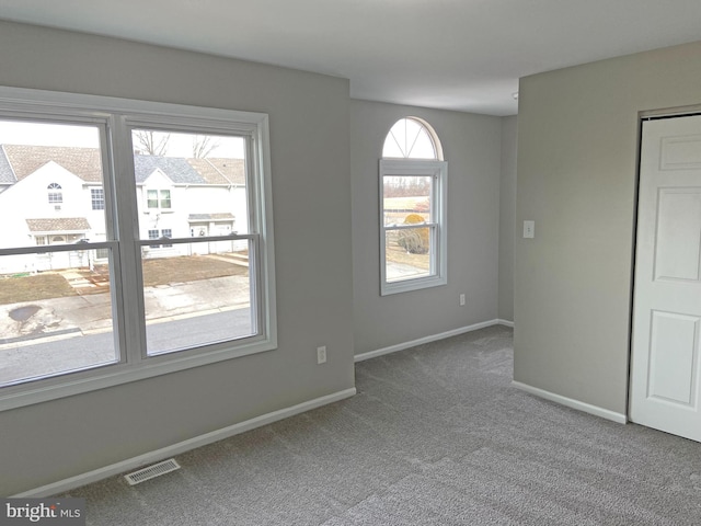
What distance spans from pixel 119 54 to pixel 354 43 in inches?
47.8

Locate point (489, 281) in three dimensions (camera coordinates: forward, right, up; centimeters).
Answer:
(555, 154, -20)

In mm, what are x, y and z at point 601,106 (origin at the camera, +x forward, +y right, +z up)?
(3150, 1582, 982)

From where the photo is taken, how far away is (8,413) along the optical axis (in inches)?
94.2

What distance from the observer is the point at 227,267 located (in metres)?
3.16

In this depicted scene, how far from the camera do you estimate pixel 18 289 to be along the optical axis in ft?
8.02

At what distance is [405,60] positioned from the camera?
10.0 ft

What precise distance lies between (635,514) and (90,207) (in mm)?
3053

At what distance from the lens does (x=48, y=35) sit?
236 centimetres

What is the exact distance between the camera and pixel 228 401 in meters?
3.13

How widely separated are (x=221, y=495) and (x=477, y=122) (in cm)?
422

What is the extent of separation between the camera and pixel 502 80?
3.60m

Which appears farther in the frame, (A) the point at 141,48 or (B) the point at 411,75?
(B) the point at 411,75

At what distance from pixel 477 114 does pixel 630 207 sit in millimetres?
2421

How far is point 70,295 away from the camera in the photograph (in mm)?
2602

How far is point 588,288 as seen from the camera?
3328 mm

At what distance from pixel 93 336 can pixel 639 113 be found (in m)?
3.38

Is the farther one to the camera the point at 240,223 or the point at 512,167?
the point at 512,167

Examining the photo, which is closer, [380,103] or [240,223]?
[240,223]

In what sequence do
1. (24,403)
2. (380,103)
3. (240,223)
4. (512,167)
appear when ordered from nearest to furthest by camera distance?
(24,403)
(240,223)
(380,103)
(512,167)

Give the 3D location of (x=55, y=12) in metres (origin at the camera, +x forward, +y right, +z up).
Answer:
(2.18, -1.28, 1.09)

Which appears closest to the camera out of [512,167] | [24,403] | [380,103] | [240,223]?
[24,403]

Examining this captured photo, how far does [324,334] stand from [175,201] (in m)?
1.37
